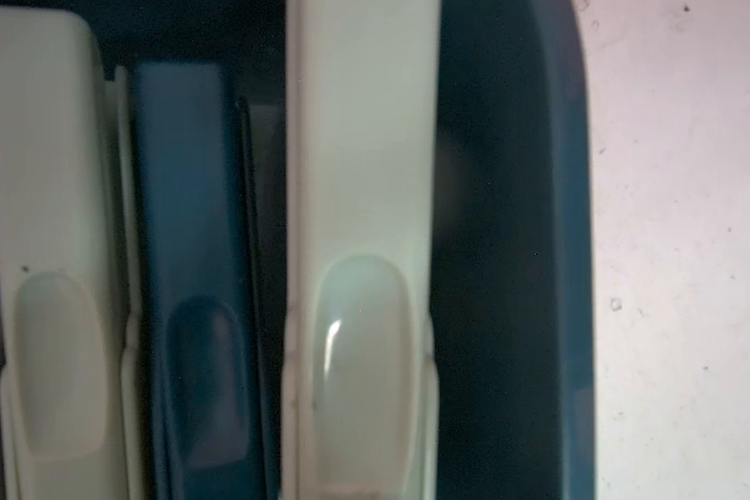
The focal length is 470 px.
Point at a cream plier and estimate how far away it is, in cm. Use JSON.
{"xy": [366, 171], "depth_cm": 6.9}
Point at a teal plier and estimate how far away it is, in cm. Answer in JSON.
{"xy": [206, 352], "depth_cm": 10.0}
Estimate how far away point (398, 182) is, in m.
0.069
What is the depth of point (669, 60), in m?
0.157
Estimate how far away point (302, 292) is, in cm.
7.1
